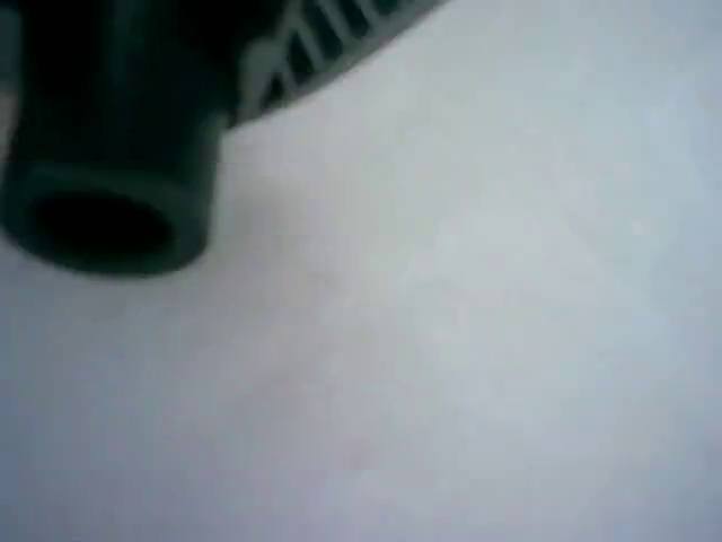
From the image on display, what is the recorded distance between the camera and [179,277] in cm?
13.6

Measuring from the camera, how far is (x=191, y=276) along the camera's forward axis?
0.136 metres

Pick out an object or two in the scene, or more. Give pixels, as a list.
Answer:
- black sleeve (107, 192)
- paper (508, 340)

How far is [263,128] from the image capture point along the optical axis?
0.402ft
